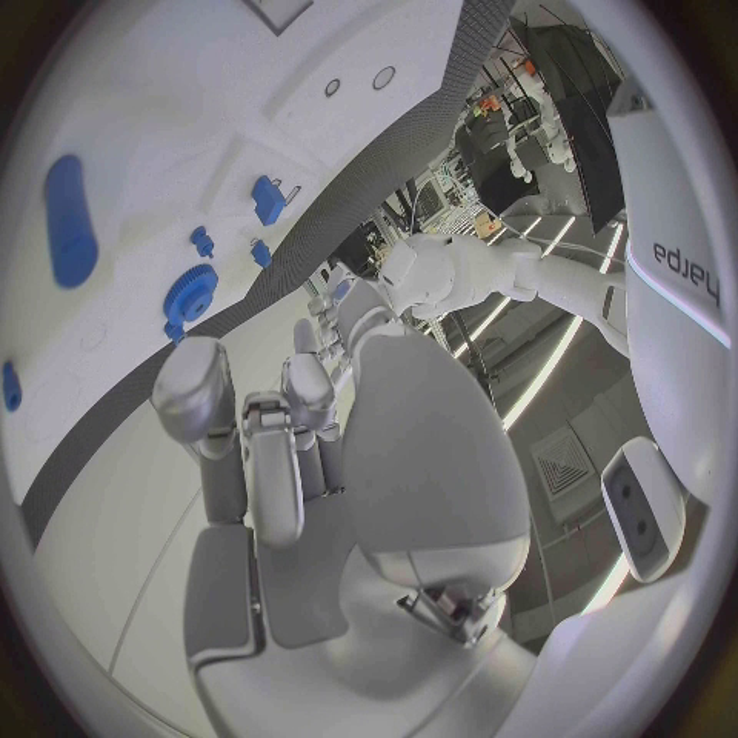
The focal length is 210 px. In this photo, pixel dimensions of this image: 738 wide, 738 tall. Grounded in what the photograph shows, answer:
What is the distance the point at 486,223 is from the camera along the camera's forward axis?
9.563 ft

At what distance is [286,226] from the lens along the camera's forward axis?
257 millimetres

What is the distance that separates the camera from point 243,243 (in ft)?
0.650

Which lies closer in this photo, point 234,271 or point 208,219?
point 208,219

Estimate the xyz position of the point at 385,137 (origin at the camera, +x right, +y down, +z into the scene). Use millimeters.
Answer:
(33, -264, 226)

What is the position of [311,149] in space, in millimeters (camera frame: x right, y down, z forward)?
(-45, -156, 143)

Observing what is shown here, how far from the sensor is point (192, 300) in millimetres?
158

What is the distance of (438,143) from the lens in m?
0.364

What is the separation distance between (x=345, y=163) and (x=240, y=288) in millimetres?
217

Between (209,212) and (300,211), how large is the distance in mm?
154

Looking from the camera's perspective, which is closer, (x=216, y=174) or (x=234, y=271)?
(x=216, y=174)

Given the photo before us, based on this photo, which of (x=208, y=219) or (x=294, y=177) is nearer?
(x=208, y=219)

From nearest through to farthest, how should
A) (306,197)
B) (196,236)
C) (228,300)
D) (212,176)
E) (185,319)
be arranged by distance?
(212,176) → (196,236) → (185,319) → (306,197) → (228,300)

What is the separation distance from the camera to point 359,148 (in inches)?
7.53

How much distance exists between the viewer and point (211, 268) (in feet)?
0.560

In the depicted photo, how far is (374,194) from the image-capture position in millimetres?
435

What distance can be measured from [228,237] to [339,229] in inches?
15.24

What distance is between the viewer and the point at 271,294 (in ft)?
1.685

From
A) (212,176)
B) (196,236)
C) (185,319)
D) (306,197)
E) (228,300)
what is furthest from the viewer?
(228,300)

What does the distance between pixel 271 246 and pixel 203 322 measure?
148 mm

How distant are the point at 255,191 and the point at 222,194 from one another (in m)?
0.029

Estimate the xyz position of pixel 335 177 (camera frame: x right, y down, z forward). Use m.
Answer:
(-0.037, -0.217, 0.247)

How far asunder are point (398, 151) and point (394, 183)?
17.0 centimetres
